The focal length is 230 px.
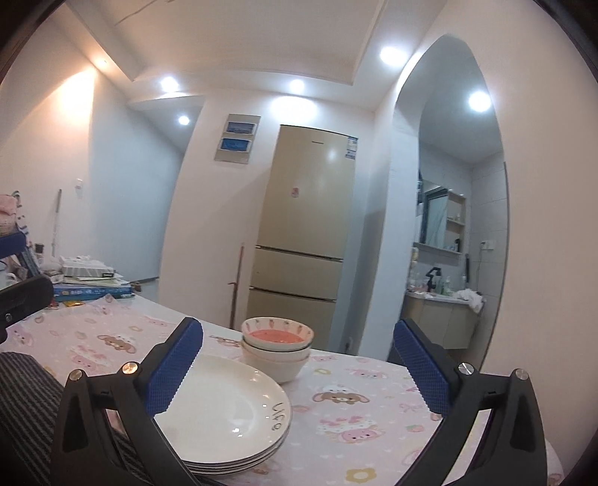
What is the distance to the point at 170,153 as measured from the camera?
3.167 m

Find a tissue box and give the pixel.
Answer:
[87,270]

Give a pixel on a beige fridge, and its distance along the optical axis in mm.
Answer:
(307,232), 1328 mm

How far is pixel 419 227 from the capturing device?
186.4 centimetres

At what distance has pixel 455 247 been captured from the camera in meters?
1.868

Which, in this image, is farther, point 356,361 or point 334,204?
point 334,204

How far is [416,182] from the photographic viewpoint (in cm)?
143.3

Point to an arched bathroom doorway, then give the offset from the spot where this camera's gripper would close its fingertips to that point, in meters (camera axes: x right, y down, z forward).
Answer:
[449, 239], offset (1.447, -0.153, 1.746)

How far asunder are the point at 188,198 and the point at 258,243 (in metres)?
0.964

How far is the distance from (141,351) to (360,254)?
169.8 cm

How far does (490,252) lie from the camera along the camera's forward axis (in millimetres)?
1556

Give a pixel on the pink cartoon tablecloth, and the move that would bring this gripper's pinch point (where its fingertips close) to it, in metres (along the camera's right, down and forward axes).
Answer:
(359, 404), offset (0.097, 0.211, 0.175)

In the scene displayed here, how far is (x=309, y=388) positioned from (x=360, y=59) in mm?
1981

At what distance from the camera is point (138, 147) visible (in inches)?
93.00

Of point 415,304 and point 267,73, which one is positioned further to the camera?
point 267,73

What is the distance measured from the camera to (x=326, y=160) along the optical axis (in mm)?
1341

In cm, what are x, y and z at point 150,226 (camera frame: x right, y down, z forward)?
(-234.4, -40.3, 306.5)

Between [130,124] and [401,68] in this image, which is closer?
[401,68]

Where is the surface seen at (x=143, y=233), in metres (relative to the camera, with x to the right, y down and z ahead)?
(-2.370, -0.276, 2.932)

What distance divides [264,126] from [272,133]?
0.104 meters

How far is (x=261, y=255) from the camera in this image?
1.320 meters
